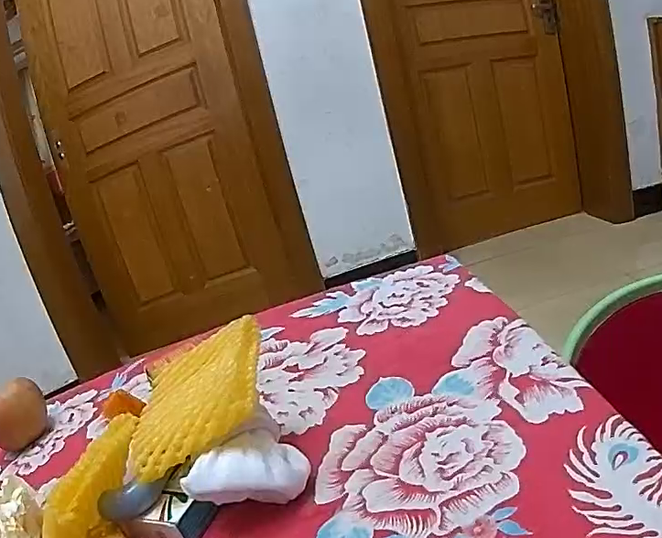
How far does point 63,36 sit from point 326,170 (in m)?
1.23

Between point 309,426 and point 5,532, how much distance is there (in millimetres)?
212

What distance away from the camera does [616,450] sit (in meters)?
0.23

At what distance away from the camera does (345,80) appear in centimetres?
185.6

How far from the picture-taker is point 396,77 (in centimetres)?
188.4

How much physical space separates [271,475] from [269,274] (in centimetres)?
194.9

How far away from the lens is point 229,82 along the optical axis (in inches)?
78.02

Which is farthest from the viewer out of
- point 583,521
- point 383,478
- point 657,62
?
point 657,62

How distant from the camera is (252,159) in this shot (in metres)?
2.06

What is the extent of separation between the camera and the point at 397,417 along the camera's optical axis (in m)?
0.32

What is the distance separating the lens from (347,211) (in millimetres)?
1979

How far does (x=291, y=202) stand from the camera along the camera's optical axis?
1935mm

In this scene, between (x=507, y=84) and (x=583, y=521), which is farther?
(x=507, y=84)

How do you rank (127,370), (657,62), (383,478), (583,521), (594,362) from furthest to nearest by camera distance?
(657,62), (127,370), (594,362), (383,478), (583,521)

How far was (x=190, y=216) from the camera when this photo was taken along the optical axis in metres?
2.14

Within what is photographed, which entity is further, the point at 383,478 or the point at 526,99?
the point at 526,99

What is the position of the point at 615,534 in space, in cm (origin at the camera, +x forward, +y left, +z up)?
(18.5, -11.3, -10.4)

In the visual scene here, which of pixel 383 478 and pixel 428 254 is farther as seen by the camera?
pixel 428 254

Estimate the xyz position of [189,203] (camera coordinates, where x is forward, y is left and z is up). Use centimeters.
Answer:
(212.3, 54.5, 26.8)

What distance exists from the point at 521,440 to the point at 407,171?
1.78m

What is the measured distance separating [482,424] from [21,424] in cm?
41.5

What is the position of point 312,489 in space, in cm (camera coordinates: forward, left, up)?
(27.8, 1.2, -11.3)

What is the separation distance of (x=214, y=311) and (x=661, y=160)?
197.7 centimetres
